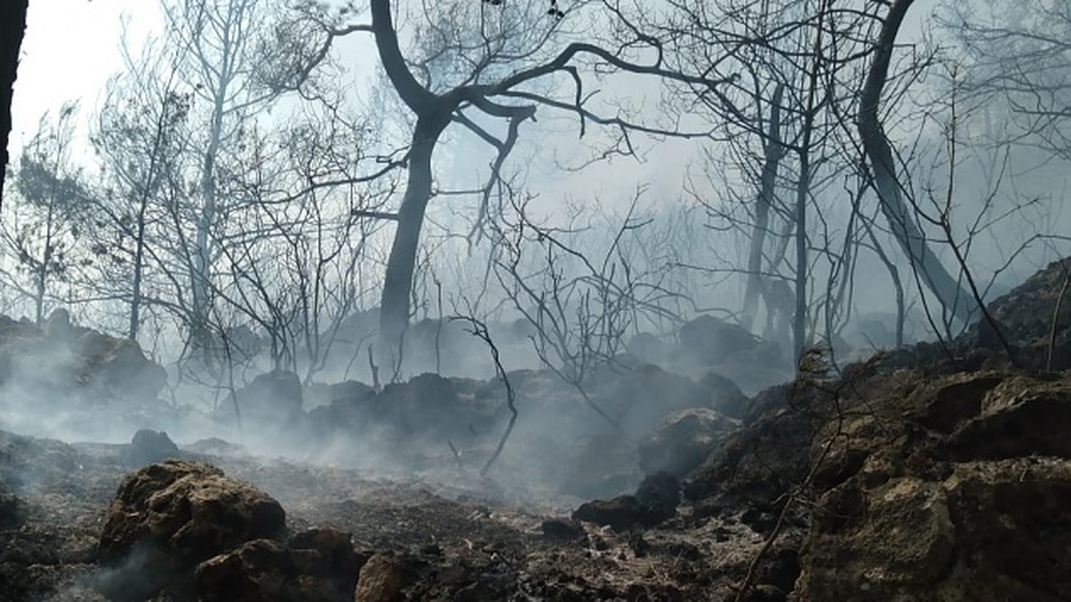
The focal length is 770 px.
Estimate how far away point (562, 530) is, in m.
3.758
